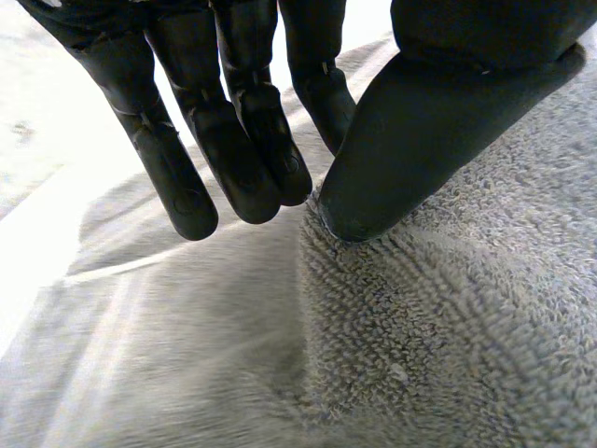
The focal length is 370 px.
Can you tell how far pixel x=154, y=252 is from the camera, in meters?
Somewhere near 0.232 m.
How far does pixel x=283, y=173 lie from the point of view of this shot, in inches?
5.3 in, roughly.
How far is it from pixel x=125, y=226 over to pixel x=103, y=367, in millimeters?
Around 136 mm, point to point.
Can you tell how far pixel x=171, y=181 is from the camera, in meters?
About 0.121 m from the camera.
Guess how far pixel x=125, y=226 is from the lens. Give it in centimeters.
Pixel x=125, y=226 sits about 28.7 cm away.
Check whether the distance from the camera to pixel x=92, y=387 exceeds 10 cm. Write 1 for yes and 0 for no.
1
